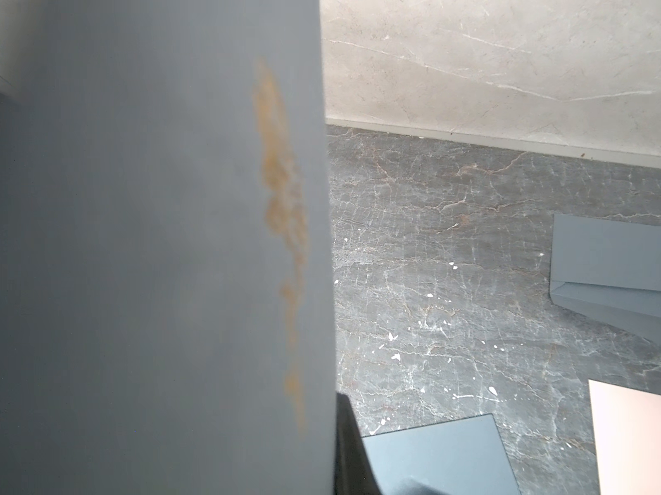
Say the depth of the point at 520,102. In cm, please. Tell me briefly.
Measured from the camera, the point at 520,102 is 40.5 cm away.
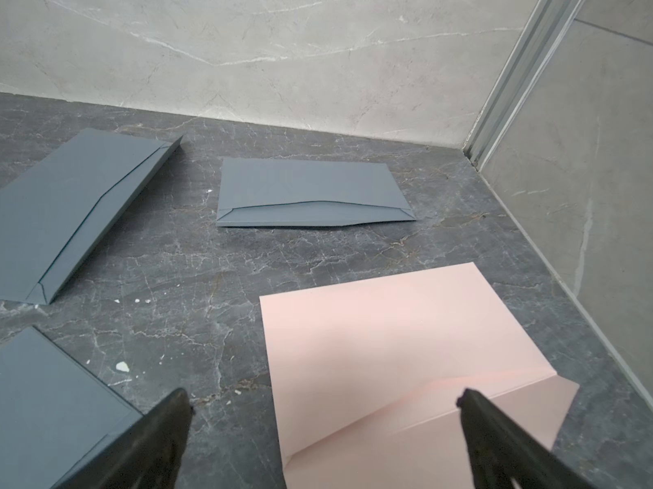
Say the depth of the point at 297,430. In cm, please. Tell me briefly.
Measured from the camera, the point at 297,430 is 16.7 cm away.
